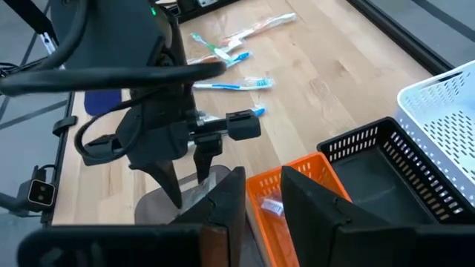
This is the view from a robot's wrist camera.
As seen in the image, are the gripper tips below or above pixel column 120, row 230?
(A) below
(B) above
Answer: B
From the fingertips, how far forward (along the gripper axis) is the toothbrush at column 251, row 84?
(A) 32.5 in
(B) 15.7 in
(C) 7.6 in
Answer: B
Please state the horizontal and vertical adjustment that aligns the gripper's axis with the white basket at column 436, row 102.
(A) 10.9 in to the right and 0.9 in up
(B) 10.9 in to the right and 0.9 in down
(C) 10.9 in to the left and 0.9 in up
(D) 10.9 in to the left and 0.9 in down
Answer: B
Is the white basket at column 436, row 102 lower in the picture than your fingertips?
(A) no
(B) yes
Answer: A
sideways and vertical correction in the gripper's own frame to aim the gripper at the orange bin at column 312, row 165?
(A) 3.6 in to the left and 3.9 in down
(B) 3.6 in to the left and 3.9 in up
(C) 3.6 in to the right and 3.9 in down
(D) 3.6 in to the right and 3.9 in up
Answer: C
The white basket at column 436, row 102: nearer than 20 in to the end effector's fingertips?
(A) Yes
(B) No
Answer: A
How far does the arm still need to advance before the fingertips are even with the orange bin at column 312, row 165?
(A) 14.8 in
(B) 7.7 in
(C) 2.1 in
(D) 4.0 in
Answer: B
